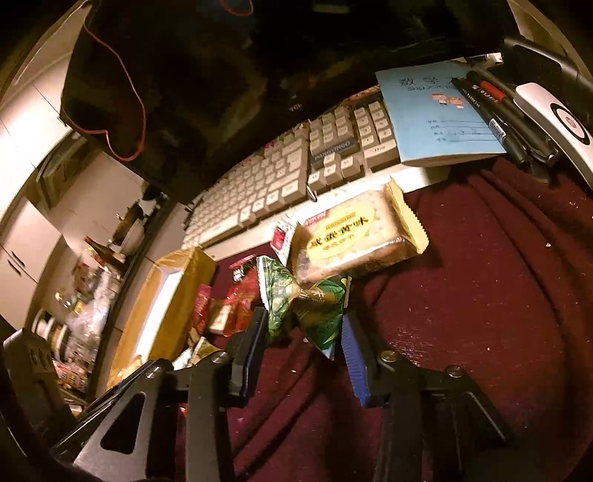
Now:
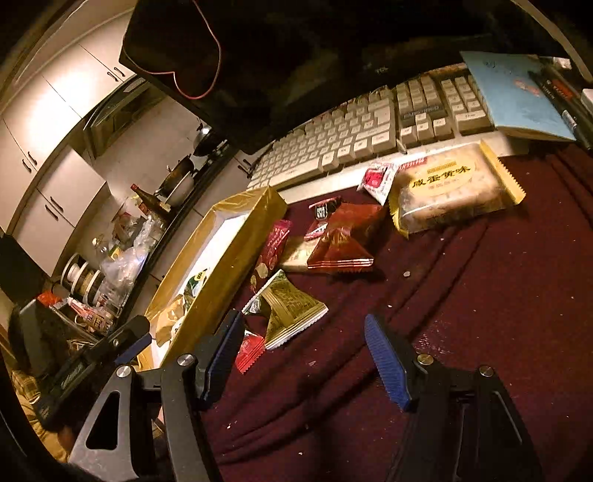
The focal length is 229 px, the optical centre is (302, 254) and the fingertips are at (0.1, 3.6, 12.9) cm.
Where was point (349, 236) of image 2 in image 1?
[249, 310]
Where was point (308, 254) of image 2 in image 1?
[228, 320]
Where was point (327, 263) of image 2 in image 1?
[237, 332]
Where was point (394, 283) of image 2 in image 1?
[296, 349]
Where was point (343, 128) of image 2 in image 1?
[259, 177]
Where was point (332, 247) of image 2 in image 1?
[239, 319]
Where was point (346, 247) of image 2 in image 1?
[248, 319]
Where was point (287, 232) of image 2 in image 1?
[209, 298]
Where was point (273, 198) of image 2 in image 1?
[201, 258]
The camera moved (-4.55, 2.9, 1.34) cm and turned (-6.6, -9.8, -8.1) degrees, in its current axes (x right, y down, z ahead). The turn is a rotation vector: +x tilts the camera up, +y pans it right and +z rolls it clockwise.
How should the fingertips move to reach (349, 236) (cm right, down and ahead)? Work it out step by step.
Same point in image 1: (249, 310)
Lens distortion: small
With the camera's turn undone = (249, 310) rotated by (6.6, 9.8, 8.1) degrees = (284, 277)
Parallax in x = 284 - 349 = -65 px
Pixels from centre = 284 - 302 = -18 px
Depth = (focal length × move right - pixels from centre × move ahead) / parallax = (229 × (-4.55) - (-18) × 1.34) / (-65) = (-1041.95 - (-24.12)) / (-65) = -1017.83 / (-65) = 15.7 cm
Right of the camera = (x - centre x) × depth / focal length = (349 - 302) × 15.7 / 229 = 3.2 cm
Down from the camera = (y - centre y) × depth / focal length = (236 - 254) × 15.7 / 229 = -1.2 cm
From the fingertips = (right, down, depth) - fingertips = (3.2, -1.2, 15.7) - (0.1, 3.6, 12.9) = (3.1, -4.8, 2.8) cm
Would the fingertips close on that exact spot? no
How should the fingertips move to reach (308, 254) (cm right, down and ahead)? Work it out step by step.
Same point in image 1: (228, 320)
Lens distortion: too large to triangulate
Depth ≈ 20.2 cm
Right of the camera = (x - centre x) × depth / focal length = (308 - 302) × 20.2 / 229 = 0.5 cm
Down from the camera = (y - centre y) × depth / focal length = (254 - 254) × 20.2 / 229 = 0.0 cm
From the fingertips = (right, down, depth) - fingertips = (0.5, 0.0, 20.2) - (0.1, 3.6, 12.9) = (0.4, -3.6, 7.3) cm
Would the fingertips close on that exact spot? no
